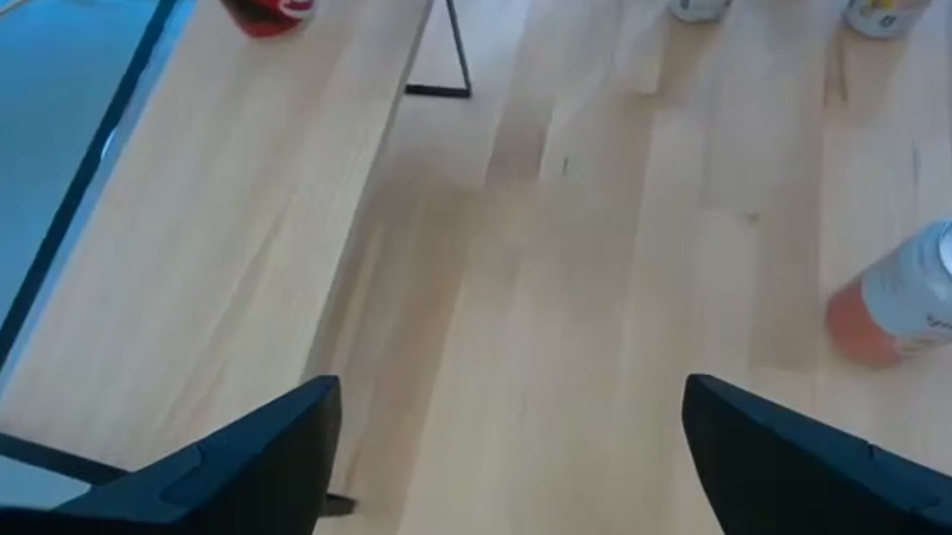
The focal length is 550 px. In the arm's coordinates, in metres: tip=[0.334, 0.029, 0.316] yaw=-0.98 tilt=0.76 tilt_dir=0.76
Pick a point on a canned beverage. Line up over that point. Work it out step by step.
Canned beverage: pixel (914, 304)
Spot straight below the gripper: (540, 495)
Gap right in the picture ≈ 0.227 m
Gap up in the picture ≈ 0.098 m
Picture right, in the arm's axes = (cos(yaw), sin(yaw)) = (cos(-0.98), sin(-0.98)) = (0.557, -0.830)
Picture up, in the arm's axes = (-sin(yaw), cos(yaw)) = (0.830, 0.557)
Move = gap right × picture right + gap up × picture up = 0.227 × (0.557, -0.830) + 0.098 × (0.830, 0.557) = (0.208, -0.134) m
Target = tip + move = (0.334, 0.029) + (0.208, -0.134) = (0.542, -0.105) m
Distance to move = √(0.208² + (-0.134)²) = 0.247 m
Already lined up (within 0.02 m)? 0.247 ≥ 0.02, so no
